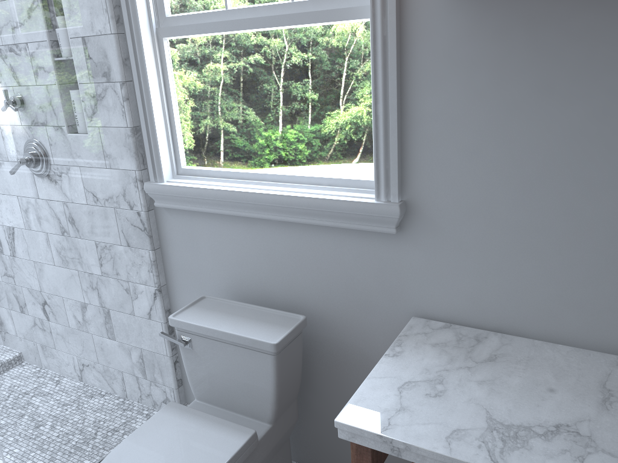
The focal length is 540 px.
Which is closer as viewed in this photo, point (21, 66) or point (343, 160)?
point (21, 66)

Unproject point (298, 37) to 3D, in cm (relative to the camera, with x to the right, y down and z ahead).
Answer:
(-26, -481, 1328)

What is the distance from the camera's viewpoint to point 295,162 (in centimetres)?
1374

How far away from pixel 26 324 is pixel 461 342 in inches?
151

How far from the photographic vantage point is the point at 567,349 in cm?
143

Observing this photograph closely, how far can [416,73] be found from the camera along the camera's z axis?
1.43 meters

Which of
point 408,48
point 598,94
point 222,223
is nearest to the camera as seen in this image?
point 598,94

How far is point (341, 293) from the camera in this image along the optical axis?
178 centimetres

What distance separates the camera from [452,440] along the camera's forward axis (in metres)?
1.13

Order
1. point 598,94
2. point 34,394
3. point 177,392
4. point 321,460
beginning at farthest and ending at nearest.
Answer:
point 34,394 → point 177,392 → point 321,460 → point 598,94

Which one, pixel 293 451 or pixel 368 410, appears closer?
pixel 368 410

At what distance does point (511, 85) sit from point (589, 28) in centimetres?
20

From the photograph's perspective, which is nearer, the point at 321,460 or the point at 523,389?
the point at 523,389

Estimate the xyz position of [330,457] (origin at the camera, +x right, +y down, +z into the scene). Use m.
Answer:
(0.08, 0.87, 2.05)

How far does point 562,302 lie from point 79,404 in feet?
12.2

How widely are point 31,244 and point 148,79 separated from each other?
2.98 metres

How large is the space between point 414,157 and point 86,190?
3.66m

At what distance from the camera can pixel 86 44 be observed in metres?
4.79

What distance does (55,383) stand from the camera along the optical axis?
13.5 ft

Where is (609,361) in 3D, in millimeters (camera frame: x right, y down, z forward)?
(765, 332, 1364)

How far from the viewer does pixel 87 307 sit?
4266 mm

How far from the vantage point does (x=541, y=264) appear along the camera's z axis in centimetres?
142

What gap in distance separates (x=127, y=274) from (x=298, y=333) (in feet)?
10.0
